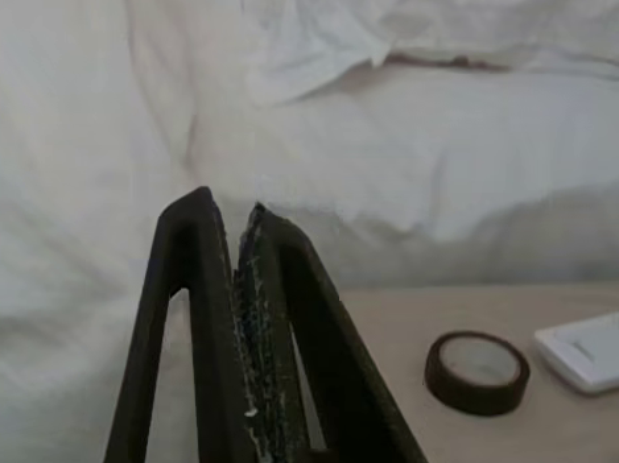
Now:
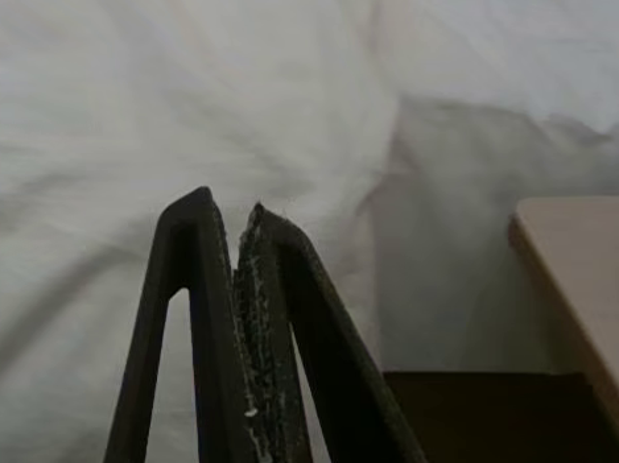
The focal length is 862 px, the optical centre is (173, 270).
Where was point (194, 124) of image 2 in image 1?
[18, 232]
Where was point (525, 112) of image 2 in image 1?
[335, 213]
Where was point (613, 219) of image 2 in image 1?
[411, 310]
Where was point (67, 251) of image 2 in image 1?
out of view
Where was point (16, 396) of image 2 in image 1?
out of view
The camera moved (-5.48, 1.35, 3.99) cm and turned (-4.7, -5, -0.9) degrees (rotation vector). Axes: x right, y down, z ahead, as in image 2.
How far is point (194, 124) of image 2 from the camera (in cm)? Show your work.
In image 1: (18, 232)
Lens distortion: small
Without the rotation = (18, 232) rotated by (4.7, 5, 0.9) degrees = (95, 160)
Shift in x = 95 - 194 = -99 px
Pixels from centre = 95 - 173 = -78 px
Depth = (focal length × move right - pixels from centre × move ahead) / shift = (862 × (-5.48) - (-78) × 3.99) / (-99) = (-4723.76 - (-311.22)) / (-99) = -4412.54 / (-99) = 44.6 cm
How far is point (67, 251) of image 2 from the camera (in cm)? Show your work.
In image 1: out of view, so can't triangulate
Depth by eye ≈ 44.4 cm
